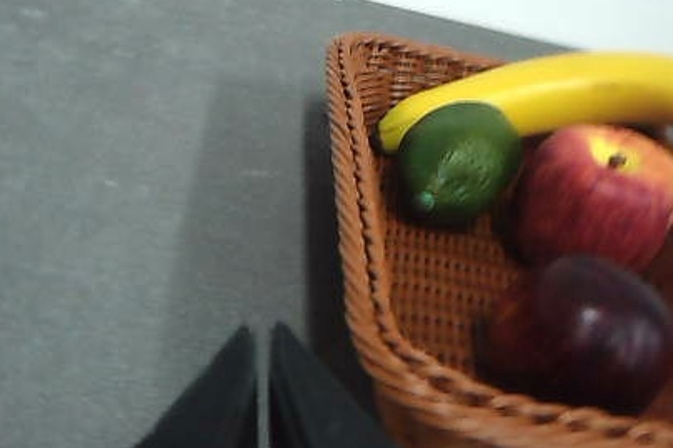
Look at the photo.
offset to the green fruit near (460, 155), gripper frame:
right 0.092 meters, down 0.049 meters, forward 0.231 meters
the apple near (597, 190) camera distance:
0.330 meters
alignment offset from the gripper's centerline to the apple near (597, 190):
right 0.144 meters, down 0.055 meters
